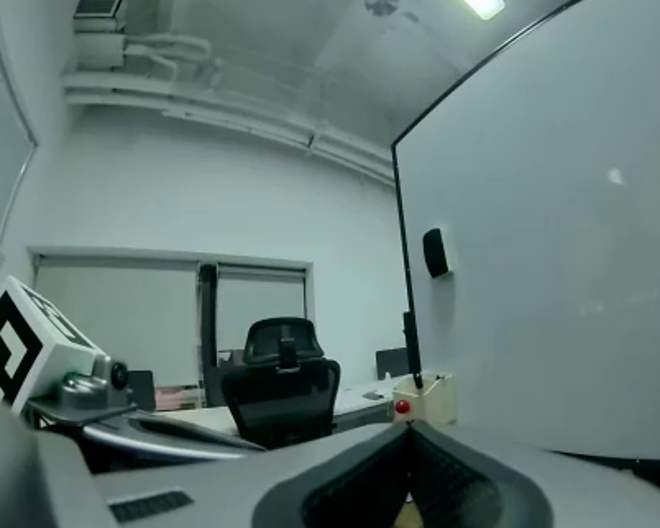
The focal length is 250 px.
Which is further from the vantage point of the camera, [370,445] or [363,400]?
[363,400]

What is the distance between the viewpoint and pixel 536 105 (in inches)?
13.17

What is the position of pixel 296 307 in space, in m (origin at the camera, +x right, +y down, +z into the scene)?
(-0.293, 0.364, 2.155)

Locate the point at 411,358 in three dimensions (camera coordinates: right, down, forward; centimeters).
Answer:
(20.6, 25.0, 59.7)

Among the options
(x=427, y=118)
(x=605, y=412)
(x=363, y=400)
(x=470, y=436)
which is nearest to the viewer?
(x=470, y=436)

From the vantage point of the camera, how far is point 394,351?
2.019 metres

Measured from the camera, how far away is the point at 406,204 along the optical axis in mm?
699

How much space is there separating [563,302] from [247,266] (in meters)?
2.085

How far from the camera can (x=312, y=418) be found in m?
1.067

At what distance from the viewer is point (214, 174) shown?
2.047 m

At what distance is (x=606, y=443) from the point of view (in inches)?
5.95

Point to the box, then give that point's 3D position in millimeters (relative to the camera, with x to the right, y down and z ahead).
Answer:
[432,394], at (199, 268, 431)

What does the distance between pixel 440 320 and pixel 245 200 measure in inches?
76.65

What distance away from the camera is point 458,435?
76 mm

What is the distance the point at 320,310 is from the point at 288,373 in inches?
42.32

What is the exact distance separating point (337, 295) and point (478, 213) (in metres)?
1.784

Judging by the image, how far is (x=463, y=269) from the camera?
1.557 ft
